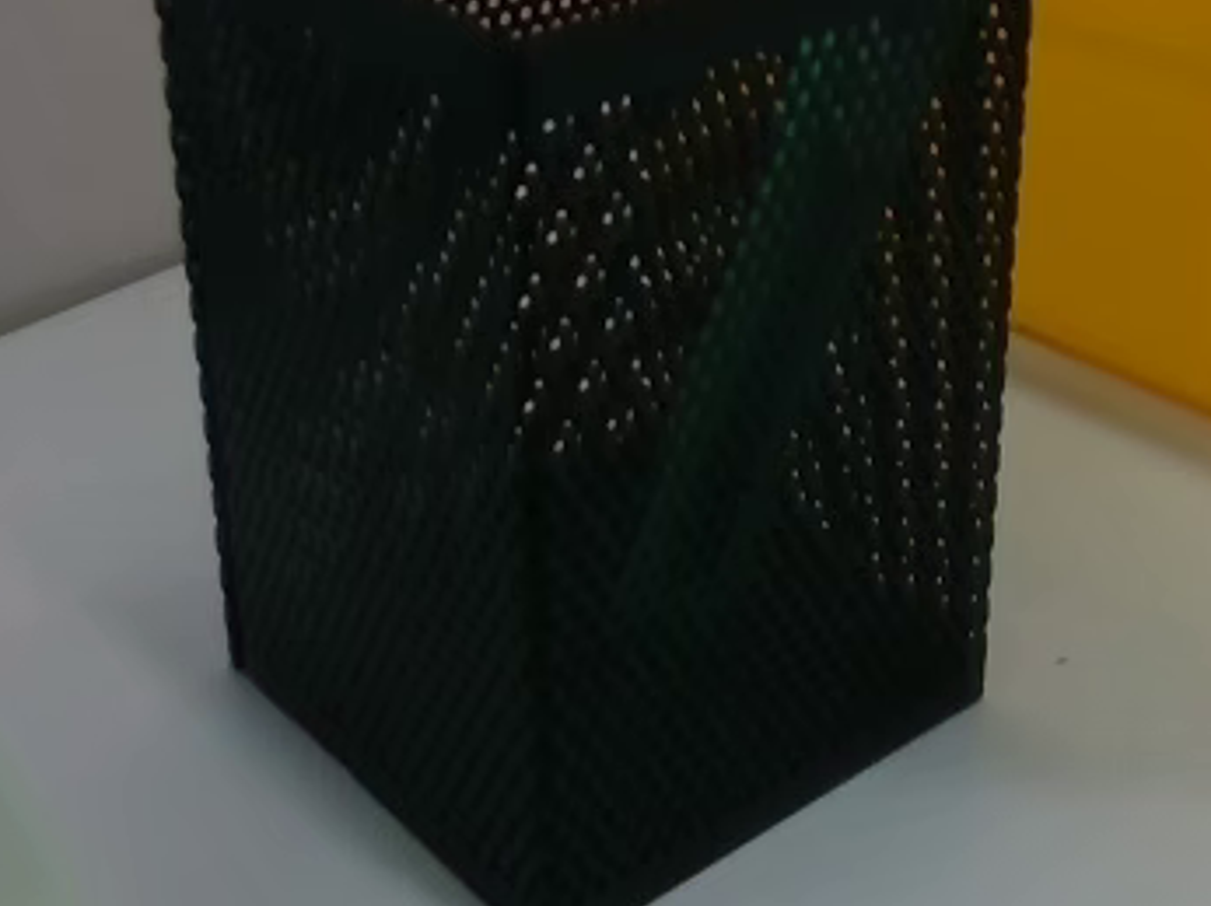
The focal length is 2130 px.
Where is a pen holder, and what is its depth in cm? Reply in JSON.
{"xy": [572, 159], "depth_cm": 19.8}
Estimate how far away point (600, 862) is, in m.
0.24
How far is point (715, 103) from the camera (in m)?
0.21
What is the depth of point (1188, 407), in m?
0.34
